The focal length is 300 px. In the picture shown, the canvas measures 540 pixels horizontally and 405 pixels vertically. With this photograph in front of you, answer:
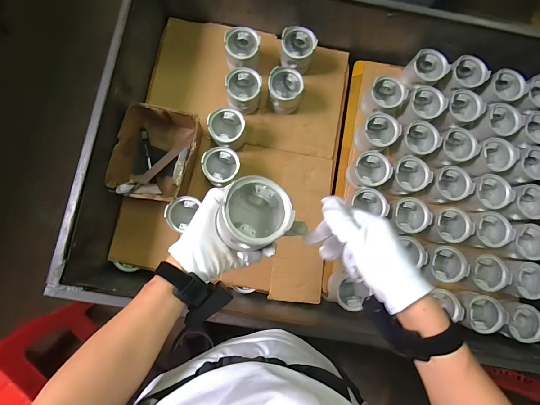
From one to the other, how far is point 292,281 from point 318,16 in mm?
668

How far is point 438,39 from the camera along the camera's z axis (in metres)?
0.725

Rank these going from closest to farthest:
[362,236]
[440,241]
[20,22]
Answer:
[362,236] < [440,241] < [20,22]

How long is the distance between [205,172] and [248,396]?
0.484 m

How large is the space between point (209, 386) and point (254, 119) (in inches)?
24.63

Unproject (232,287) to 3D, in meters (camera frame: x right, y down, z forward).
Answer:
(-0.095, 0.214, 0.746)

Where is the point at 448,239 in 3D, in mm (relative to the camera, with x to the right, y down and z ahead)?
(418, 87, 692)

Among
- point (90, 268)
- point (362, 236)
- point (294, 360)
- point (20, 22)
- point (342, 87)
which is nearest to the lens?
point (362, 236)

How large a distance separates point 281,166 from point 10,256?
1.579 metres

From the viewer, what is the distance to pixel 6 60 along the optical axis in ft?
4.412

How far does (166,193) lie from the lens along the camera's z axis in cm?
73.7

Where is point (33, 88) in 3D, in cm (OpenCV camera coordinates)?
(-117.0, -56.1, 146.2)

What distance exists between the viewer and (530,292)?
701 mm

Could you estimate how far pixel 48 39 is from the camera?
1437mm

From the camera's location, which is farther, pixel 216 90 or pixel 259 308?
pixel 216 90

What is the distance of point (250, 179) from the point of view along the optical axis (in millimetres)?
365

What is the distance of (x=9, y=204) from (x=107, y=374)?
165.3 cm

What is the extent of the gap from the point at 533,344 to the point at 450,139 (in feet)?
1.666

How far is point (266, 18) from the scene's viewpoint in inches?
30.25

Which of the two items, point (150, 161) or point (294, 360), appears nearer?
point (294, 360)

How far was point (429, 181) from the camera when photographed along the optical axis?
2.292 feet

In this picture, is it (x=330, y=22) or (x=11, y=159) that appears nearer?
(x=330, y=22)

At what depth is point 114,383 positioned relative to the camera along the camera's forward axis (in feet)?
0.994
